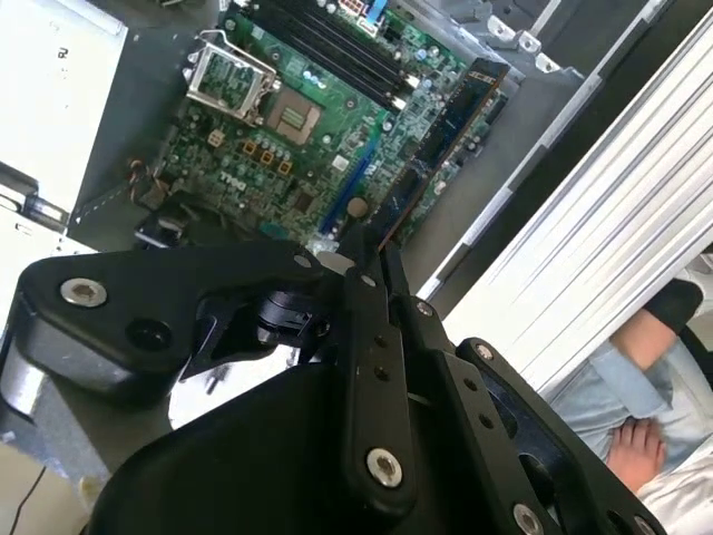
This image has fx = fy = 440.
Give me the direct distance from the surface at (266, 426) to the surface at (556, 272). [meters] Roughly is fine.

About 0.49 meters.

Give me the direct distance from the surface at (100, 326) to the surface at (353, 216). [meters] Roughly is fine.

About 0.39 meters.

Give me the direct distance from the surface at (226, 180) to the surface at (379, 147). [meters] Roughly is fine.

About 0.15 meters.

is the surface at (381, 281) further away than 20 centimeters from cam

No.

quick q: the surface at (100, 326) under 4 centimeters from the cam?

No.

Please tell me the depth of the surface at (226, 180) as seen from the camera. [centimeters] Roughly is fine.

43 centimeters.

